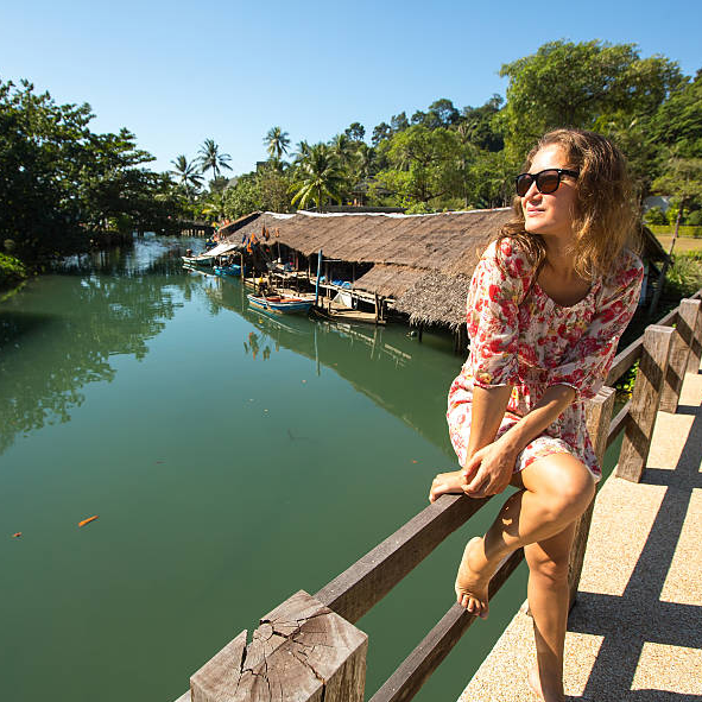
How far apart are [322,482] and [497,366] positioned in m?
5.66

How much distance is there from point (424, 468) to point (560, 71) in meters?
18.5

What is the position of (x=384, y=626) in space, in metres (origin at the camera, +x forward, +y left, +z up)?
(4.13, -0.30, -2.47)

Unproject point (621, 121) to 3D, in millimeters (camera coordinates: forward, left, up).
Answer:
(22292, -12992, 10993)

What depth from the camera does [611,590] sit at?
2.18 metres

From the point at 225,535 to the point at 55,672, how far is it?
6.41 feet

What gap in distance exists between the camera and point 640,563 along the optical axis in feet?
7.73

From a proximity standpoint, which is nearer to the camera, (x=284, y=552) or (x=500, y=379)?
(x=500, y=379)

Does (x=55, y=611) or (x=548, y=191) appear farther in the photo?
(x=55, y=611)

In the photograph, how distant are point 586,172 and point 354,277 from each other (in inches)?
626

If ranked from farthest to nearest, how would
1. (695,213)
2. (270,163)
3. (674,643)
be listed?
(270,163) → (695,213) → (674,643)

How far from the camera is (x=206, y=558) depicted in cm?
503

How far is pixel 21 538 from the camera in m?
5.27

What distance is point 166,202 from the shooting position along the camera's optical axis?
36461 mm

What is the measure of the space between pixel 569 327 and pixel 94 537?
5.81 metres

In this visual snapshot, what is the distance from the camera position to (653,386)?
2.75 metres

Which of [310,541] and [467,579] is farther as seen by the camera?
[310,541]

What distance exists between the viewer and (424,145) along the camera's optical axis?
2656 cm

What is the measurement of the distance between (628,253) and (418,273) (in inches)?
477

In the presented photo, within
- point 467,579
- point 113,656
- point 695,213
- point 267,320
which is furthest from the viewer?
point 695,213

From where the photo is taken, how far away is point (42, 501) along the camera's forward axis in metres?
5.97

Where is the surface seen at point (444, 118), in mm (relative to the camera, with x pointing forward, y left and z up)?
(70347, -14230, 35277)

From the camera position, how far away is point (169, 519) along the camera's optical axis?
566cm
